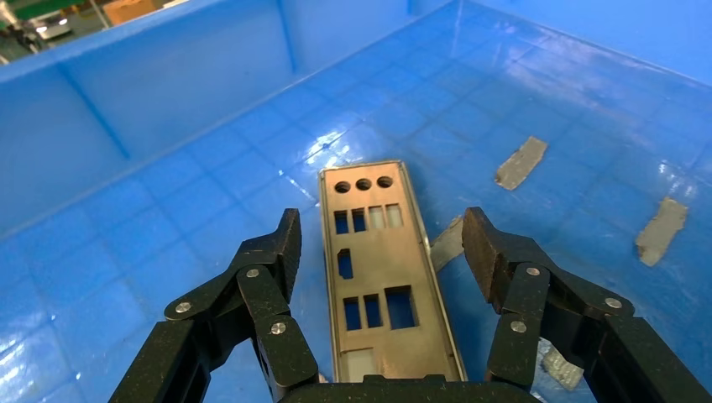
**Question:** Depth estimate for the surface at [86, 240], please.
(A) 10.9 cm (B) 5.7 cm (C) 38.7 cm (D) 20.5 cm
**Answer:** D

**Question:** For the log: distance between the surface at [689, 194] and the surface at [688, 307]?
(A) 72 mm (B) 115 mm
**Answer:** A

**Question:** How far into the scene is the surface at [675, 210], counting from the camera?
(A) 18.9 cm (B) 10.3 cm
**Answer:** A

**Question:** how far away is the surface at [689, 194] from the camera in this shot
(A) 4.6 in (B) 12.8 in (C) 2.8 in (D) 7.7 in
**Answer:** D

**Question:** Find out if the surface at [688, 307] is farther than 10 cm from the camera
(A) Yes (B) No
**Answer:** A

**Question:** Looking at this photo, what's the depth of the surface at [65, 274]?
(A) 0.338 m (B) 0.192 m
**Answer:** B

